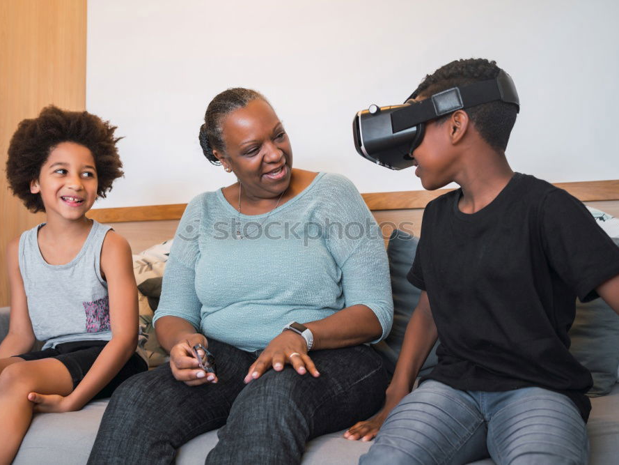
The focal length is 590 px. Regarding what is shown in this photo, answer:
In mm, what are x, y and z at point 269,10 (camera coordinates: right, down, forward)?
(-149, -834, 2200)

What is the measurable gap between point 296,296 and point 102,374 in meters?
0.50

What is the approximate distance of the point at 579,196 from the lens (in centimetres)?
169

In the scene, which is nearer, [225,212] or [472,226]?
[472,226]

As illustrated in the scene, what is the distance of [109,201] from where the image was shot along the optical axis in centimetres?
253

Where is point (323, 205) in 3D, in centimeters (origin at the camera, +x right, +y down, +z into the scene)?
(3, -7, 147)

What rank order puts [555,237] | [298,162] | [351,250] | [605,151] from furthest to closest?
[298,162] → [605,151] → [351,250] → [555,237]

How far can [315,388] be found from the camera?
1.15 metres

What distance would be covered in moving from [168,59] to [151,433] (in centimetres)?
170

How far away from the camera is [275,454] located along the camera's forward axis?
38.7 inches

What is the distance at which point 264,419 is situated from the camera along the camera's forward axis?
3.38 ft

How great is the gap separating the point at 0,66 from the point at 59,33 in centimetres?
30

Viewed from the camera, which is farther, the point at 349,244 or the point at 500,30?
the point at 500,30

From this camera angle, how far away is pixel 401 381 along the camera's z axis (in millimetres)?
1274

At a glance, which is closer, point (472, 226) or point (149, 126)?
point (472, 226)

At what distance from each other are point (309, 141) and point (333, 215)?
71 cm

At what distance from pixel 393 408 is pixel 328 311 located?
30 centimetres

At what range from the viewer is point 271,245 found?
56.8 inches

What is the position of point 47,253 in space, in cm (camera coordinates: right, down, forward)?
(-75, 6, 166)

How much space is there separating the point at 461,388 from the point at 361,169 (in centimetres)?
107

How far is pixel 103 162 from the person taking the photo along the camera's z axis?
1.77 metres

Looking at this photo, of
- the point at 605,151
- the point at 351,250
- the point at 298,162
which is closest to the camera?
the point at 351,250

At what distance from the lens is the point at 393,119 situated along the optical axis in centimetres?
115
